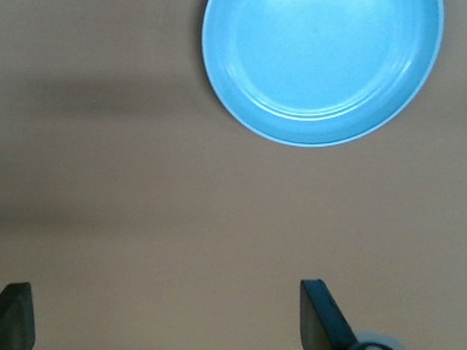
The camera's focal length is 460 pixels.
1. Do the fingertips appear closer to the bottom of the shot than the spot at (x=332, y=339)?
No.
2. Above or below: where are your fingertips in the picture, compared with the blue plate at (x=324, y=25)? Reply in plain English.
In the picture, the fingertips are below the blue plate at (x=324, y=25).
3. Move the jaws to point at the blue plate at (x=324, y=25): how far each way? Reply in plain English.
Just 12.2 cm right and 11.5 cm up.
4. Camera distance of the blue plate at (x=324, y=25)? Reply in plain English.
Roughly 39.0 cm from the viewpoint.
